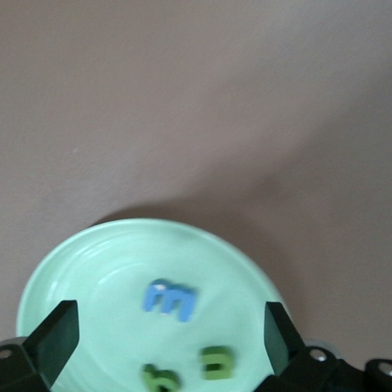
Right or left: which way to slide the gripper toward the green plate seen at x=58, y=282?
=> left
What is the distance between the camera and the green plate seen at x=58, y=282 (centimetres)? Don't use digits.
=> twenty-four centimetres
